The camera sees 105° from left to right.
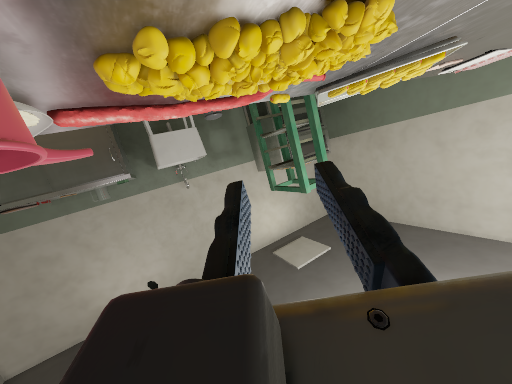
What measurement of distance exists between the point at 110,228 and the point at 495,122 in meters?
4.328

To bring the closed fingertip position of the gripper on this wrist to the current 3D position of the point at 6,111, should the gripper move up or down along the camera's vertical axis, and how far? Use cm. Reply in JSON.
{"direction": "up", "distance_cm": 5.8}

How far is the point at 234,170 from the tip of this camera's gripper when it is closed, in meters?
3.045

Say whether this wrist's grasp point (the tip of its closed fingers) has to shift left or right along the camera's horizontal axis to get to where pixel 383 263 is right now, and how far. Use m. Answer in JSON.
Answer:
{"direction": "right", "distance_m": 0.046}

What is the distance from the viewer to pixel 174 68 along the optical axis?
26.5 cm

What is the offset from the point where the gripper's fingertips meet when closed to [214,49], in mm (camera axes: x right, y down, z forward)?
(-49, -188, 121)

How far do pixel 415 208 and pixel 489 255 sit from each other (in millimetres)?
887

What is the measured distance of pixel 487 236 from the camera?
221.1 centimetres

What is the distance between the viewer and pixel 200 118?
2.866 meters

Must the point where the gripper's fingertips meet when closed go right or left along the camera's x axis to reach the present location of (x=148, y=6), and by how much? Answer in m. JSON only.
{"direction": "left", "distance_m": 0.103}

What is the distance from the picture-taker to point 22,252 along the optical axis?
2105mm

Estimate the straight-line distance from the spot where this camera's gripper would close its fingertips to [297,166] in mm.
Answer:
1494

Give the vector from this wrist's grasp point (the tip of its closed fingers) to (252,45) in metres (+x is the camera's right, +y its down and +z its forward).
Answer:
(0.001, -0.197, 0.126)

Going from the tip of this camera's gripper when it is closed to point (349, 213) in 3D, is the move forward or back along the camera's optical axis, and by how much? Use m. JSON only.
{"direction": "back", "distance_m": 0.054}

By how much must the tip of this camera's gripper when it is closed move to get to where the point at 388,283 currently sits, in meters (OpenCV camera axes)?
(0.048, 0.029, -0.074)

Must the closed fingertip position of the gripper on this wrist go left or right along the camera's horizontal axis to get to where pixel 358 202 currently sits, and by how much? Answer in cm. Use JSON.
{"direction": "right", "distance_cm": 5.1}

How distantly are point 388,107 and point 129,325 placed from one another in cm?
338.6

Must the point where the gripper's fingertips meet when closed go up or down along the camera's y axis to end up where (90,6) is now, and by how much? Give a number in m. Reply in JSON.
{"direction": "up", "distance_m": 0.172}

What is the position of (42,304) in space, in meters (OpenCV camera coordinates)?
(-2.393, 1.261, 2.196)

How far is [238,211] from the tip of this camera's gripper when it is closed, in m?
0.035
